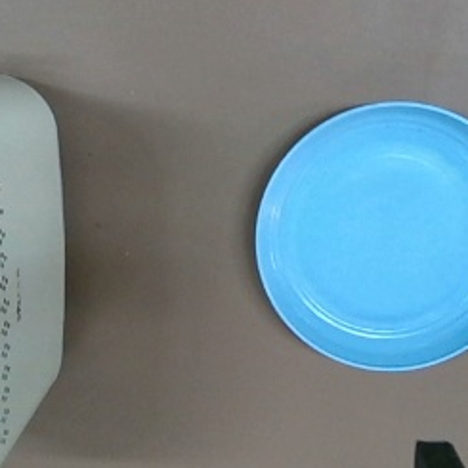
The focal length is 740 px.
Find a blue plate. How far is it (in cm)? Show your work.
Location: (396, 220)
Endpoints: (394, 104), (394, 369)
Span in pixels = 369 - 104 = 265 px
Physical span ~ 19.6 cm
Distance from the camera = focal length * physical span / span in pixels = 740 * 19.6 / 265 = 54.7 cm
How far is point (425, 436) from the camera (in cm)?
57.8
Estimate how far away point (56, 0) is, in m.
0.524
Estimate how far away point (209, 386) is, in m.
0.572
